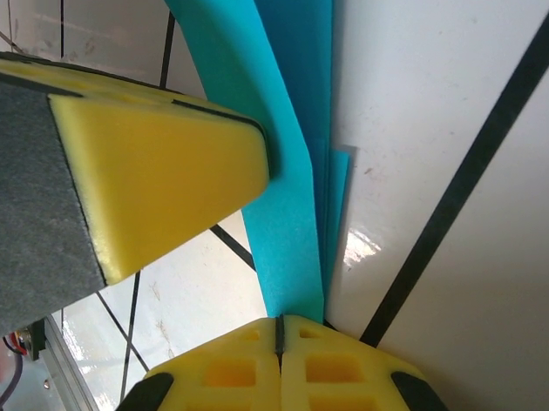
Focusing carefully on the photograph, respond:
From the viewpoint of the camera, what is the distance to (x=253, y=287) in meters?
0.104

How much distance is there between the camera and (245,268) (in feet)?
0.345

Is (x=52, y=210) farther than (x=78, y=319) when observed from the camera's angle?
No

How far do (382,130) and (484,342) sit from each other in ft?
0.144

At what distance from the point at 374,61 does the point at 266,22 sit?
0.024 meters

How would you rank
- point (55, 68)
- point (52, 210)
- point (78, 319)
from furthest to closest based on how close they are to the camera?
1. point (78, 319)
2. point (55, 68)
3. point (52, 210)

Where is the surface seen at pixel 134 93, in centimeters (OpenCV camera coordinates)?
(-3.1, -2.5, 7.6)

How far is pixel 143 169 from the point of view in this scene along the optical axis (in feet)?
0.204

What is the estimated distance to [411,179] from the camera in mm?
67

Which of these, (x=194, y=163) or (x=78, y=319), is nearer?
(x=194, y=163)

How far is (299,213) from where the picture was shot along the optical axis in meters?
0.082

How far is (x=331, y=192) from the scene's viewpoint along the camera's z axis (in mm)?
78

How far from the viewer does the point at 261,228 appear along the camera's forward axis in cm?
9.1

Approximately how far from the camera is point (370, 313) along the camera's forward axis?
7.7 cm

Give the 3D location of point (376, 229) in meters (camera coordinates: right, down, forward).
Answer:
(0.022, 0.005, 0.073)

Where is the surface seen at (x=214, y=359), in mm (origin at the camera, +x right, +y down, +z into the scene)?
(-12, 32, 70)

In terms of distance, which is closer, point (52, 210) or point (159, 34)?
point (52, 210)

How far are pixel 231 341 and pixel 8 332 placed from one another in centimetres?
4.8

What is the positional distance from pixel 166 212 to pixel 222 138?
18 millimetres

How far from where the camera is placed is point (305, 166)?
0.253ft

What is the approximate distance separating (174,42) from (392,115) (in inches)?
3.11

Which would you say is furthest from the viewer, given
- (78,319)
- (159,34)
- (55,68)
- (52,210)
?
(78,319)

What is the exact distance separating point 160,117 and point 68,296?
0.040 m
